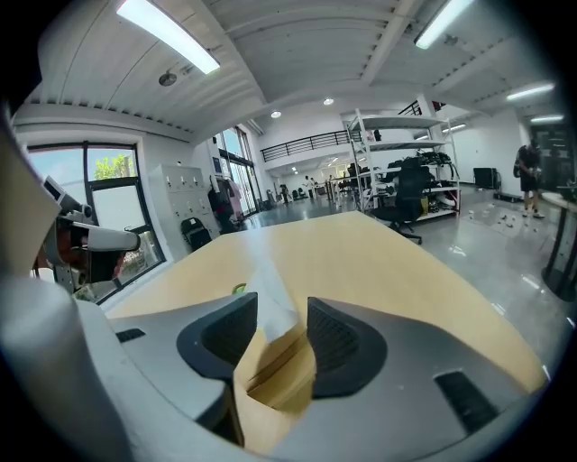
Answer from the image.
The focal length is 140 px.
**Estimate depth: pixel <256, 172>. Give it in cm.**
510 centimetres

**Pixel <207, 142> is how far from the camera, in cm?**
292 centimetres

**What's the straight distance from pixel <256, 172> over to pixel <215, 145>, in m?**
2.07 metres

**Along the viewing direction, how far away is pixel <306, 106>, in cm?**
452 centimetres

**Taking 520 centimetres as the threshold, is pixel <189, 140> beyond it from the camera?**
no

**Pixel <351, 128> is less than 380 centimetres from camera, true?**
yes

